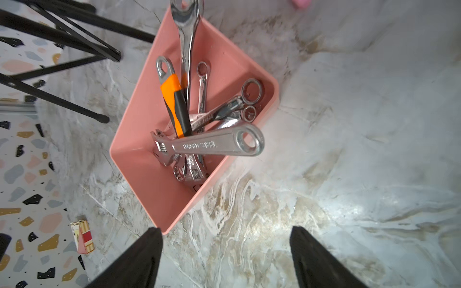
Please tell me if, in the camera image, the end effector must shift up or down to be aimed at the tripod legs at [74, 45].
=> up
find the forward offset of the storage box at [147, 196] from the fingertips along the approach axis
=> around 11.9 centimeters
Sideways adjustment for the tripod legs at [74, 45]?
=> 26.3 centimeters left
Say whether the arm needs to shift left or right to align with the top adjustable wrench at [215, 145].
=> left
Should the end effector go left or right so it's aligned with the storage box at [147, 196]?
=> left
In the camera on the hand, the top adjustable wrench at [215, 145] is how much up or down from the gripper center line?
=> 1.4 centimeters up
